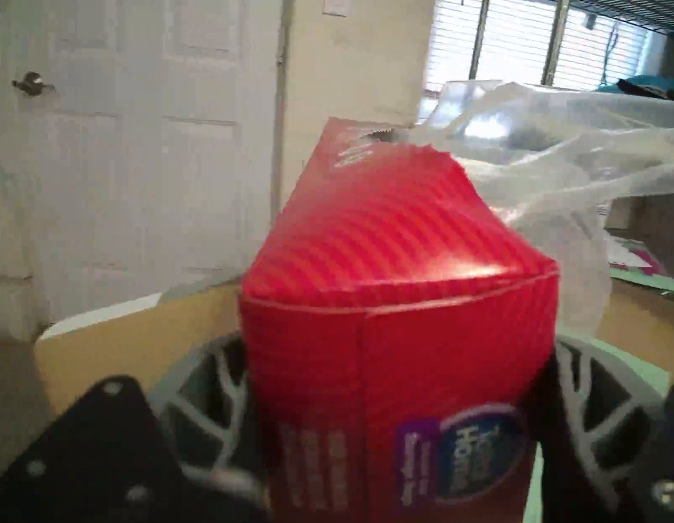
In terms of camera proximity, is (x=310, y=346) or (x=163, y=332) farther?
(x=163, y=332)

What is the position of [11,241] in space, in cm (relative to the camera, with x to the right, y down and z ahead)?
(-114.5, -5.1, 137.7)

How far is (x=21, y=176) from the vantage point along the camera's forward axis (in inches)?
50.97

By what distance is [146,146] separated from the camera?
4.178ft

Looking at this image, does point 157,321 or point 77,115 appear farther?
point 77,115

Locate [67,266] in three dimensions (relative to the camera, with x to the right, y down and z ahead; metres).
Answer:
(-0.969, 0.031, 1.463)

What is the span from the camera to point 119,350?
1.144 feet

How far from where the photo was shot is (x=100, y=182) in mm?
1322

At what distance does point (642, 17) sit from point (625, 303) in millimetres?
1077

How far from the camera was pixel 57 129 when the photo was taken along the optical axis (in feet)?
4.048

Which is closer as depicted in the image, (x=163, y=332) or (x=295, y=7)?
(x=163, y=332)

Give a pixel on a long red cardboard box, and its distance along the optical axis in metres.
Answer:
[395,319], 0.074 metres

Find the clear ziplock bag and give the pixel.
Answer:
(626, 170)

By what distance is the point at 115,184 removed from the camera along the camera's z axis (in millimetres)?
1329

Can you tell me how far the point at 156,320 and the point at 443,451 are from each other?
0.353 metres

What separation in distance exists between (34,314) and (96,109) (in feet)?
2.711

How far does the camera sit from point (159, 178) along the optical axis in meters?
1.323

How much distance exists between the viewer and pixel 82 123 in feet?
4.040

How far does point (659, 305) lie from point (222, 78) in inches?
48.06
